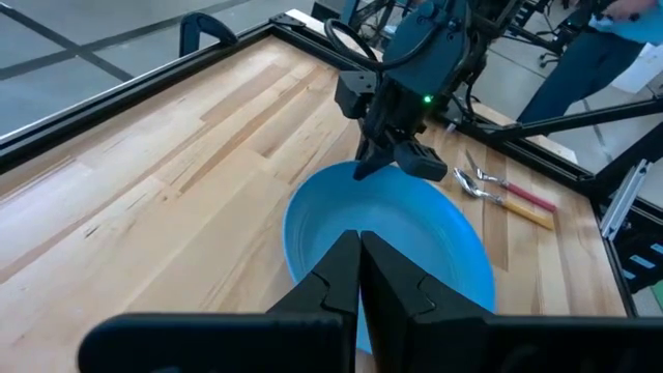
Check: the surface at <227, 224> nearer than 47 centimetres to camera?
Yes.
How much distance separates the camera from the surface at <646, 262>, in centimetres?
About 68.3 centimetres.
I'm checking: the surface at <61, 144> further than 17 centimetres from the camera?
Yes.
Depth-wise, which is further back, the surface at <270, 209> or the surface at <409, 352>?
The surface at <270, 209>.
Farther one, the surface at <645, 75> or the surface at <251, 176>?
The surface at <645, 75>.
